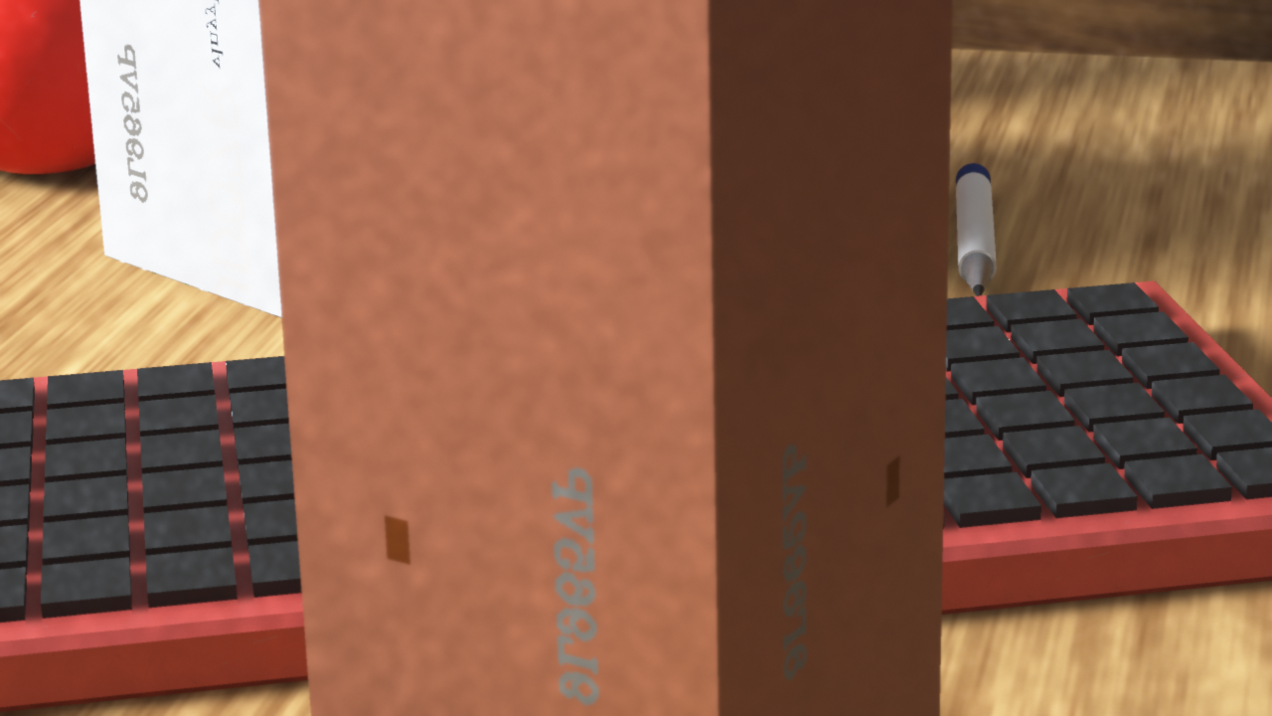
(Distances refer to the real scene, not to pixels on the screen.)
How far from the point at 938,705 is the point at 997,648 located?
0.301 feet

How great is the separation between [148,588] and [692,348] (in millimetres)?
194

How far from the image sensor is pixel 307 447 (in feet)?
1.322

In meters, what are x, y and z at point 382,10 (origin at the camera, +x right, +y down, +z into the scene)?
(-0.032, -0.044, 0.370)

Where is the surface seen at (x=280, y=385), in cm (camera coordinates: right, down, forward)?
(-7.6, 0.6, 61.6)

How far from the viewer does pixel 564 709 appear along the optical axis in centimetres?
39.4

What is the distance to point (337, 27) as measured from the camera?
1.231ft

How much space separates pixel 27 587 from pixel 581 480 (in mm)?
190

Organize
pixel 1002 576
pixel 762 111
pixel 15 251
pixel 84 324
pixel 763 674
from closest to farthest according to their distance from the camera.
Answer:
pixel 762 111 → pixel 763 674 → pixel 1002 576 → pixel 84 324 → pixel 15 251

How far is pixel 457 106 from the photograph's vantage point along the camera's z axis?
0.369 m

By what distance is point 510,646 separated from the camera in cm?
39.5

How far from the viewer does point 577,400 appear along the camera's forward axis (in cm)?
37.4

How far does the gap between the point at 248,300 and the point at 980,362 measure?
0.622ft

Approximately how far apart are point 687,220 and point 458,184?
3.4cm

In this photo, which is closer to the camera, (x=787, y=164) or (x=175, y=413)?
(x=787, y=164)

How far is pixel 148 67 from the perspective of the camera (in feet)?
2.315

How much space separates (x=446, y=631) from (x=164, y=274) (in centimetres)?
34.4

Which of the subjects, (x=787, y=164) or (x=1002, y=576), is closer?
(x=787, y=164)

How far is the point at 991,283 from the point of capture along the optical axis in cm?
71.0

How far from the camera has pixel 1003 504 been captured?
55.0 cm

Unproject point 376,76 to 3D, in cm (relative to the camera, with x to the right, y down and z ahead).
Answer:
(-3.4, -3.6, 37.4)

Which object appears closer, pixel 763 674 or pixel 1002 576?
pixel 763 674

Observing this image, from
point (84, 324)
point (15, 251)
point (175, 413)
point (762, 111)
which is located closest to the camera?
point (762, 111)
